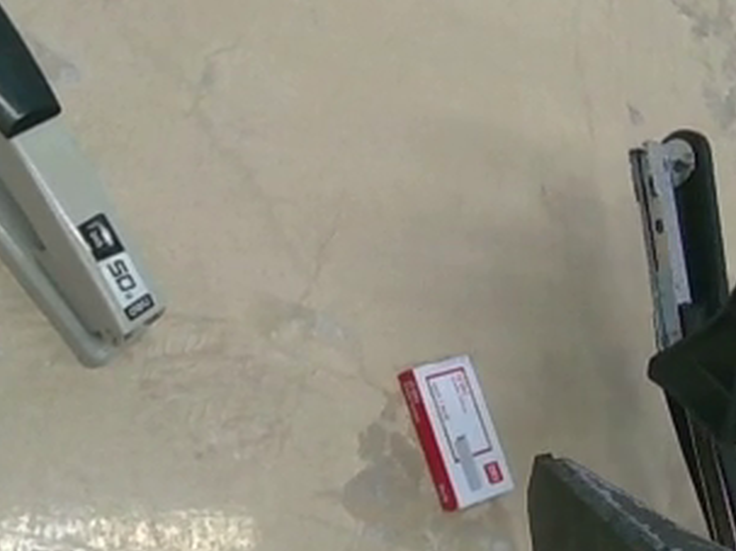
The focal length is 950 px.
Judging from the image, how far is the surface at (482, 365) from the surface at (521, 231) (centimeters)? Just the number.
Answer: 10
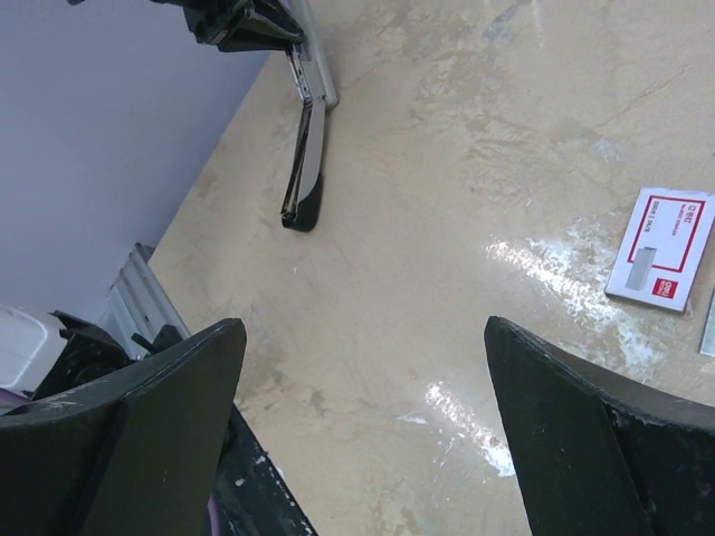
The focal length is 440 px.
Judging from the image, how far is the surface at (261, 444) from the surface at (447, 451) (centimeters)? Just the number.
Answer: 18
